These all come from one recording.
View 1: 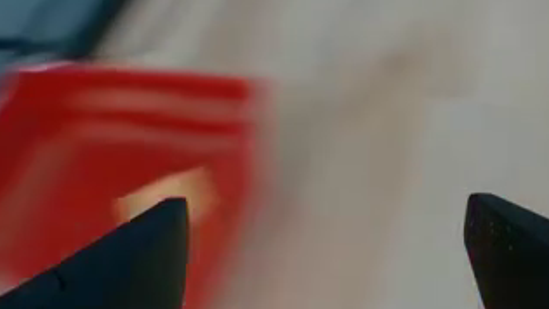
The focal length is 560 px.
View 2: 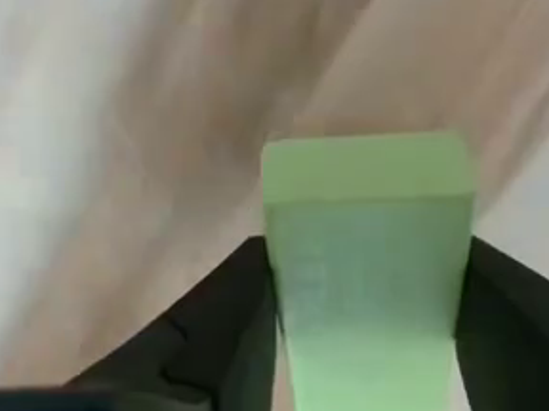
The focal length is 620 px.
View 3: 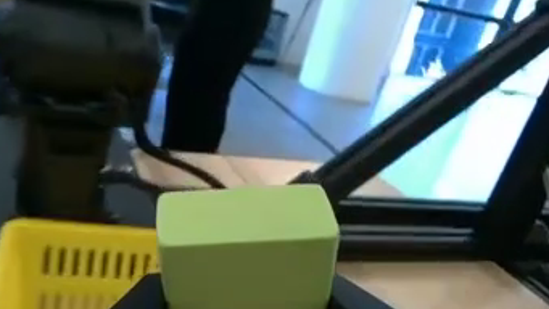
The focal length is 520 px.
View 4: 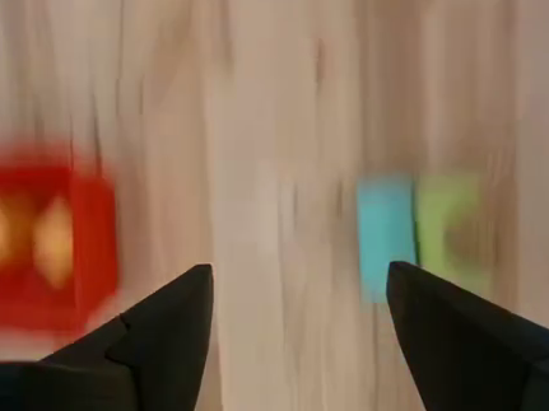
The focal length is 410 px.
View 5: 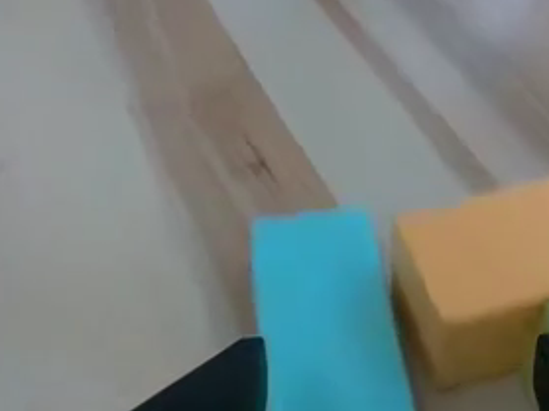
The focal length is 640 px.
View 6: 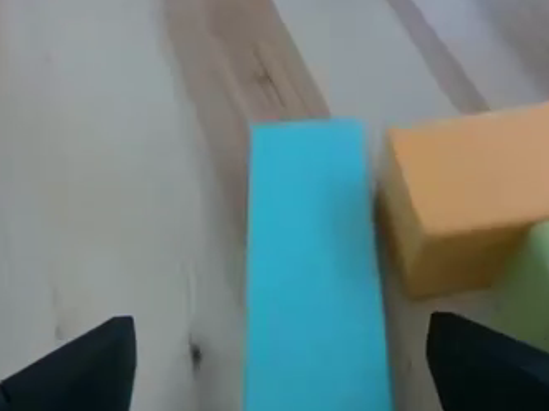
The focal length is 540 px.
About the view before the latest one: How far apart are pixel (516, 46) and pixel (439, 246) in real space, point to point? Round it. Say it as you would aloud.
Five inches

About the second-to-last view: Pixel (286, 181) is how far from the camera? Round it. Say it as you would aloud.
Seven inches

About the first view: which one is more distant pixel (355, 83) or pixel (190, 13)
Pixel (190, 13)

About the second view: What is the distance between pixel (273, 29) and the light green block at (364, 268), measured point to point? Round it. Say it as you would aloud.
Two inches

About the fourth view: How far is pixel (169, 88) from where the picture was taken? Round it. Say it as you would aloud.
Ten inches

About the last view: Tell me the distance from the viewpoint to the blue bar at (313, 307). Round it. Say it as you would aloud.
Five inches

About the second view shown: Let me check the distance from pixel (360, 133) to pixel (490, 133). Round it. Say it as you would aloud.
One inch

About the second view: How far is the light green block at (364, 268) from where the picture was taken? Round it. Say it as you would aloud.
Four inches

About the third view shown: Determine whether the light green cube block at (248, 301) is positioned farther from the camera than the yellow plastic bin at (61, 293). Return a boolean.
False

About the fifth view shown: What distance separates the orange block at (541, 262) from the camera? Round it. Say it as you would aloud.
Five inches

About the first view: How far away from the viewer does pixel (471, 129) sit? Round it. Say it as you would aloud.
Eleven inches

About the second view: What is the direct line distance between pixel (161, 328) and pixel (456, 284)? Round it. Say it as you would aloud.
Two inches

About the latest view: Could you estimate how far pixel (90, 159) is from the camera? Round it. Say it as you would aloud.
Six inches

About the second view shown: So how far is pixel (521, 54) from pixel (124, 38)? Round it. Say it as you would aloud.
Three inches

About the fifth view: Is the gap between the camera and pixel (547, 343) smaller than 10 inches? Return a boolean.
True

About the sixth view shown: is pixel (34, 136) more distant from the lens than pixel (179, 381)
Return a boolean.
True

